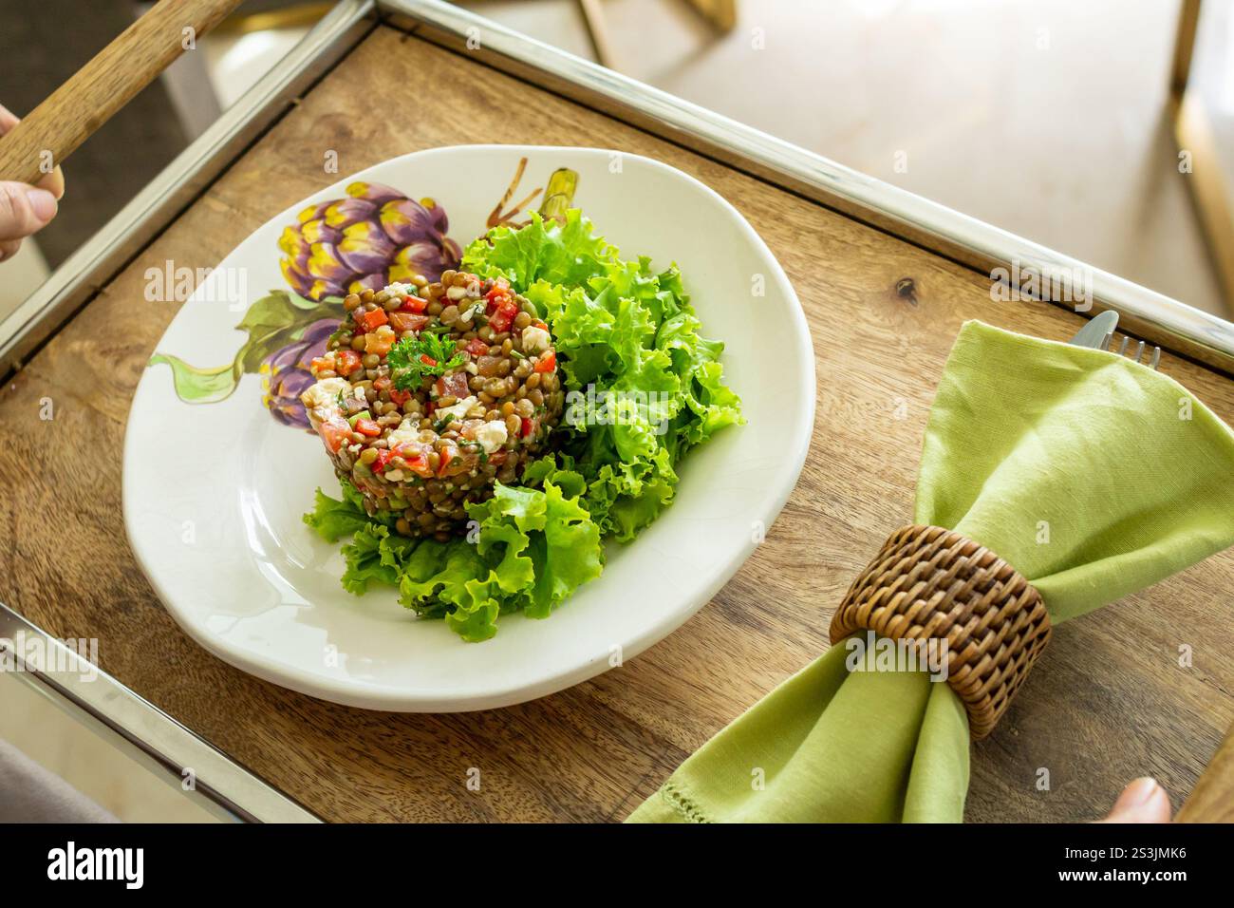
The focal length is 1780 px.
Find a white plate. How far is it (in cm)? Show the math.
Pixel: (271, 467)
Opposite edges: (153, 580), (805, 329)
Span in the image = √((805 - 153)² + (580 - 329)²) = 699 px
Real span ≈ 27.4 cm
Distance from the camera = focal length · real span / span in the image = 1780 · 27.4 / 699 = 69.8 cm
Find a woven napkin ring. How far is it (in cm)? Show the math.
Pixel: (951, 613)
Opposite edges: (875, 558), (1031, 668)
Span in the image = √((1031 - 875)² + (668 - 558)²) = 191 px
Real span ≈ 6.4 cm
Distance from the camera = focal length · real span / span in the image = 1780 · 6.4 / 191 = 59.6 cm
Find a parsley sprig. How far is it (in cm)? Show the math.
Pixel: (420, 360)
Opposite edges: (390, 369), (455, 349)
Span in the image = √((455 - 390)² + (369 - 349)²) = 68 px
Real span ≈ 2.6 cm
Distance from the camera = focal length · real span / span in the image = 1780 · 2.6 / 68 = 68.1 cm
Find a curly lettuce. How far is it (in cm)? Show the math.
Pixel: (593, 440)
Opposite edges: (439, 617), (675, 266)
Span in the image = √((675 - 439)² + (617 - 266)²) = 423 px
Real span ≈ 16.5 cm
Distance from the camera = focal length · real span / span in the image = 1780 · 16.5 / 423 = 69.4 cm
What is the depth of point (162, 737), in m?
0.677
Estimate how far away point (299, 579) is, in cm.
70.2
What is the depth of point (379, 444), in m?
0.680
